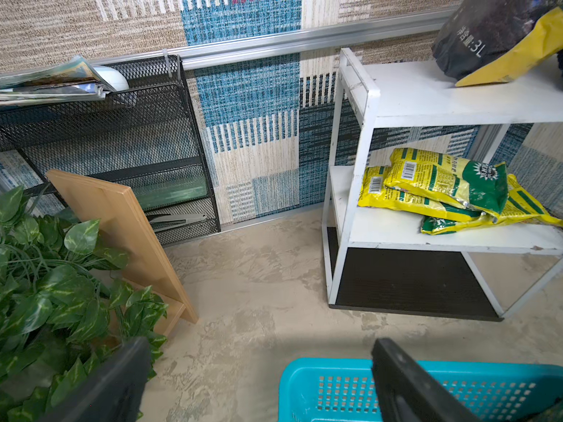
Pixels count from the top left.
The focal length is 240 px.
Query: If the image centre were the origin and the x-axis pointed right, would the wooden stand at (101, 200)'s x value be negative or positive?
Result: Negative
Query: Should a rope on the bag at (464, 183) be pulled leftwards to centre it in the frame?
Result: Yes
